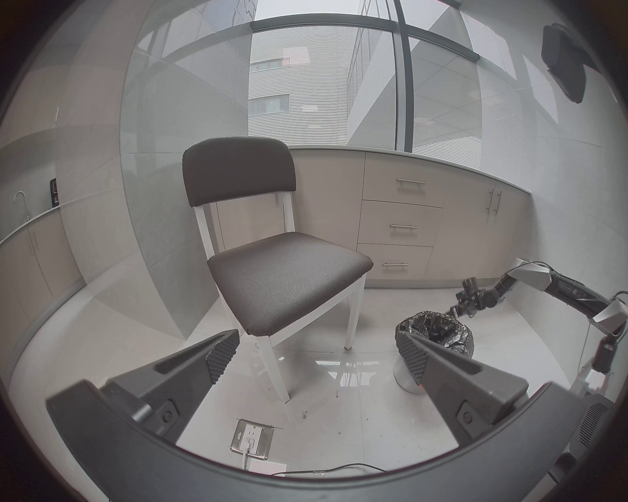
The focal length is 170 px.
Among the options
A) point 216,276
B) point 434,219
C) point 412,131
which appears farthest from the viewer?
point 412,131

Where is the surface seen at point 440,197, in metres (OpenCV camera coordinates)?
(0.640, -0.271, 0.719)

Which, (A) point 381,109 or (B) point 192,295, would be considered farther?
(A) point 381,109

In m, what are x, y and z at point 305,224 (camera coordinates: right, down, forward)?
(-0.041, -0.133, 0.843)

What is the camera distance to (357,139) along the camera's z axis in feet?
3.54

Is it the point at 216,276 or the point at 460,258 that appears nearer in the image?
the point at 216,276

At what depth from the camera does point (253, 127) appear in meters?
1.09

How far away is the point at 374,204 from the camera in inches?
30.40

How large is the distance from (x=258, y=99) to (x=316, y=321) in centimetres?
159.0

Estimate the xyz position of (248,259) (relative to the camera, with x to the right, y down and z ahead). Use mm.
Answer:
(-181, 24, 453)

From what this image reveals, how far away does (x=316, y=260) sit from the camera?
1.467 ft

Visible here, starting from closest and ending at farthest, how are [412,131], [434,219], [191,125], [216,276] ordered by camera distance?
[216,276]
[191,125]
[434,219]
[412,131]

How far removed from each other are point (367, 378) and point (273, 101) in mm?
1757

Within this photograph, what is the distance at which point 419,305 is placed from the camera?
0.89 m

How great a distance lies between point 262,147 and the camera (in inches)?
19.96

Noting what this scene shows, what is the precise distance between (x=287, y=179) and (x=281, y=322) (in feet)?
1.69

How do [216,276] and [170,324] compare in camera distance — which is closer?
[216,276]

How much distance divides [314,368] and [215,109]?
4.466 ft

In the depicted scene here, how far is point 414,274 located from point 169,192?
129.7 centimetres

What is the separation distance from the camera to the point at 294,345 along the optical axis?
675 mm

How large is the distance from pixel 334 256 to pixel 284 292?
0.635ft

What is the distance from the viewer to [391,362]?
588 mm

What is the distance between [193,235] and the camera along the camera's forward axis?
27.82 inches
